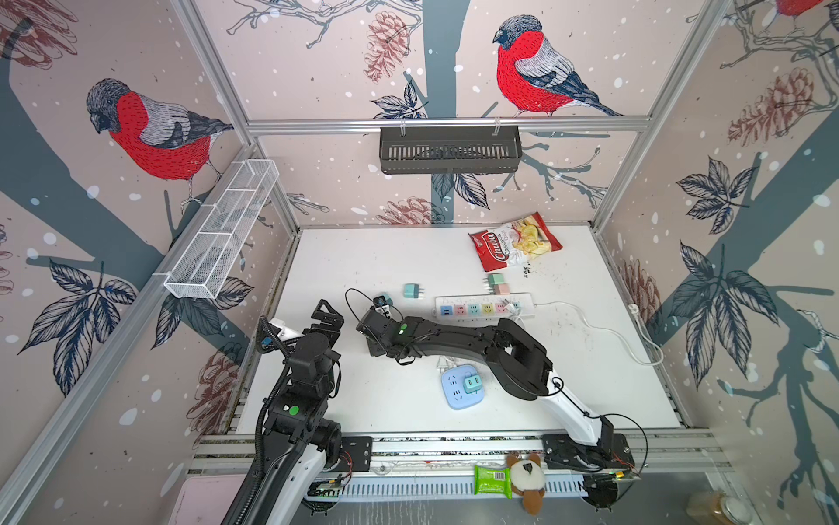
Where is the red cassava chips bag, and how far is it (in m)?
(511, 244), 1.115 m
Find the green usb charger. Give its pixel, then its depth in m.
(493, 279), 1.047 m
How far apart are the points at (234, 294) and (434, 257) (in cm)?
63.3
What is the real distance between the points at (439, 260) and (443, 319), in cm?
24.9
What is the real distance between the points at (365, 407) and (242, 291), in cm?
51.2
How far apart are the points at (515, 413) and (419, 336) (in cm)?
38.4
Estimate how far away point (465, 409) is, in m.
0.810
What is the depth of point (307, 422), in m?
0.536
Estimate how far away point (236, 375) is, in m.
0.923
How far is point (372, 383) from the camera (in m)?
0.860
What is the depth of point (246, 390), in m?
0.872
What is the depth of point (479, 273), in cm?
109.9
